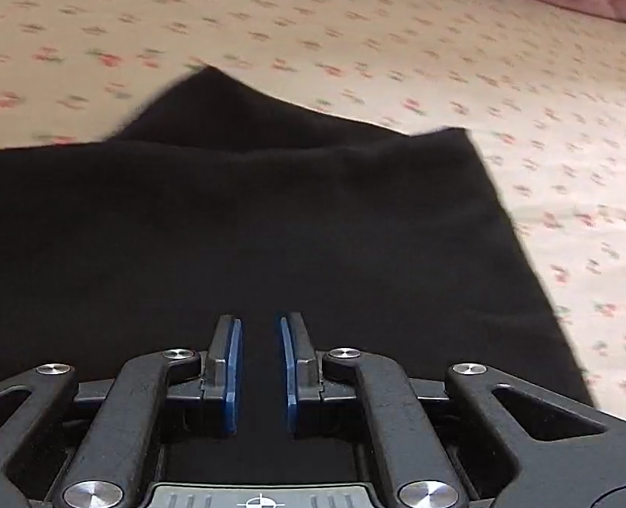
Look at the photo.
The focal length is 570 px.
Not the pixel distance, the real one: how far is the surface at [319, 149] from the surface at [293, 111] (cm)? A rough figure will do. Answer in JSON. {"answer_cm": 3}
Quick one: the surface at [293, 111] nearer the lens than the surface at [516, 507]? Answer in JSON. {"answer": false}
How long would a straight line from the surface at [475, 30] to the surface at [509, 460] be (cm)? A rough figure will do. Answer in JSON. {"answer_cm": 53}
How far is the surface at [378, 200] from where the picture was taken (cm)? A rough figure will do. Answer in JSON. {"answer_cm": 30}
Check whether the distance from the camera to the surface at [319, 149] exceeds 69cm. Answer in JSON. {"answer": false}
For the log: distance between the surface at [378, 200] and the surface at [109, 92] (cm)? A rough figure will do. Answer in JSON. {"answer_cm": 16}
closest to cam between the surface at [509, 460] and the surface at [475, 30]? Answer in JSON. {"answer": "surface at [509, 460]"}
